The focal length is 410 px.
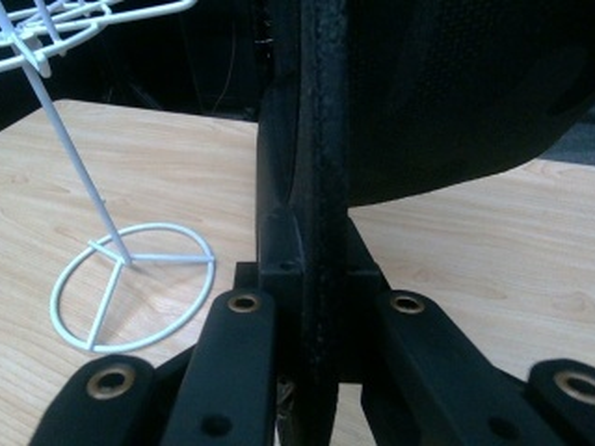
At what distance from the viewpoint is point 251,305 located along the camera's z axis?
0.075 metres

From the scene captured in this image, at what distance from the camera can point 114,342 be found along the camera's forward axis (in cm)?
28.6

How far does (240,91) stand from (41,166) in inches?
50.13

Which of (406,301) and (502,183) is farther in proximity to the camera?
(502,183)

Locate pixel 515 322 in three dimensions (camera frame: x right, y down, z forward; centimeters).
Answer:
(14.8, 6.8, 28.8)

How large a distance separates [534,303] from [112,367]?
12.21 inches

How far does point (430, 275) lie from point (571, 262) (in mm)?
107

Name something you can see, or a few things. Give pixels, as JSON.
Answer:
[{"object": "cap", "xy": [473, 84]}]

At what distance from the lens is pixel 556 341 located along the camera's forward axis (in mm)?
277

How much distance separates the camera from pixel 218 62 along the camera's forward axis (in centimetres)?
158.1

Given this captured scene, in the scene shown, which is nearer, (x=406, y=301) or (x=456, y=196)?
(x=406, y=301)

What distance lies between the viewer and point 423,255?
33.8cm

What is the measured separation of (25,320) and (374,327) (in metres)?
0.333

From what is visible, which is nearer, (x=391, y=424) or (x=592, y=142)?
(x=391, y=424)

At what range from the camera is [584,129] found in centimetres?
160.3

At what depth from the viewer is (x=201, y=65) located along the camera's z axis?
5.203ft

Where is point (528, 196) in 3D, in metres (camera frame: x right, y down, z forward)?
(0.209, -0.025, 0.386)

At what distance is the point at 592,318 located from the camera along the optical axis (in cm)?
28.9
